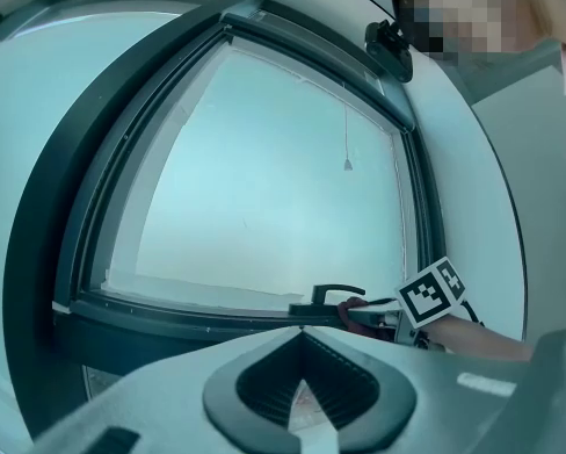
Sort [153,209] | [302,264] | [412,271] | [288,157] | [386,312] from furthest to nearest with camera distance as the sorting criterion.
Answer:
1. [412,271]
2. [288,157]
3. [302,264]
4. [153,209]
5. [386,312]

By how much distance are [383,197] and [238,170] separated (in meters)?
0.464

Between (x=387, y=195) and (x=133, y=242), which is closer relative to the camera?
(x=133, y=242)

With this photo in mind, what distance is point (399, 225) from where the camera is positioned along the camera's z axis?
543mm

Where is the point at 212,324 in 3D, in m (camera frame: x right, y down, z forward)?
(-0.098, 0.131, 0.211)

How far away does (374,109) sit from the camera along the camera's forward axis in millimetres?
567

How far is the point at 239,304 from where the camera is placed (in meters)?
0.291

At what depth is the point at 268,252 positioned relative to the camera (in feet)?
1.104

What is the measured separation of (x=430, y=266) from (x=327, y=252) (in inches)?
9.12

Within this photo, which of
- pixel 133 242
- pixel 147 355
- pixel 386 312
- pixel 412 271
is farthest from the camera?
pixel 412 271

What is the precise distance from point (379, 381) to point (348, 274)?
1.254 ft

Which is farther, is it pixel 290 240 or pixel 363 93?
pixel 363 93

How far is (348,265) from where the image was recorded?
407 mm

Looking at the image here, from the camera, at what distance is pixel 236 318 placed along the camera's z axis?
0.232 metres

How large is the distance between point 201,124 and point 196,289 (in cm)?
34.0

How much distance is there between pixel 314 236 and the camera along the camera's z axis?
387 mm

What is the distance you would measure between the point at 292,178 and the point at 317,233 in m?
0.141

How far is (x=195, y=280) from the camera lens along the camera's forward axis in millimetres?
275

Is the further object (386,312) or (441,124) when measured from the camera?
(441,124)

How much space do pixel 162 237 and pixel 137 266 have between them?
0.065 meters

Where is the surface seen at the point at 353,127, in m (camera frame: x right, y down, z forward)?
(0.244, -0.363, 0.561)

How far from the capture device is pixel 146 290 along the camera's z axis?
239 millimetres

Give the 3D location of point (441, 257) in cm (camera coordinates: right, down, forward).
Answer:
(51.3, 8.8, 43.8)
